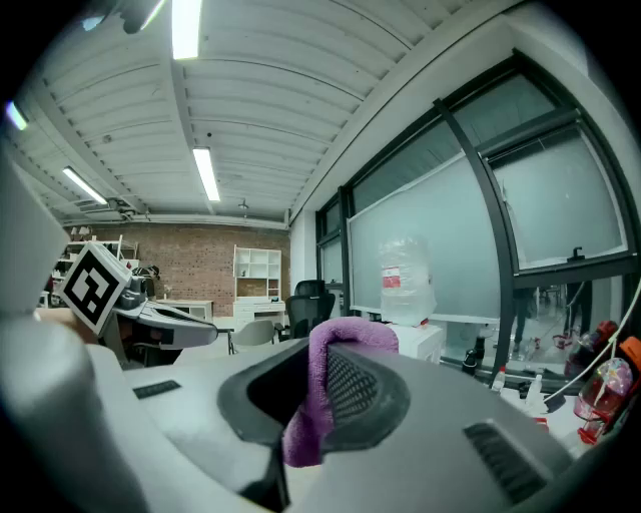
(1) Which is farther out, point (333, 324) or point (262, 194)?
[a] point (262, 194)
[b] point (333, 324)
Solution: a
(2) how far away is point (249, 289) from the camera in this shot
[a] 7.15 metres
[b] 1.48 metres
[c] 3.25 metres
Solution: c
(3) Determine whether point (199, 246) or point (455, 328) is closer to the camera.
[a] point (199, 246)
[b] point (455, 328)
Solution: b
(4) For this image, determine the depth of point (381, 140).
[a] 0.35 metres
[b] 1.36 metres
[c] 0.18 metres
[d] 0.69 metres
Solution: b
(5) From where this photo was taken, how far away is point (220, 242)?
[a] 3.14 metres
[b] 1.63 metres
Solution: a
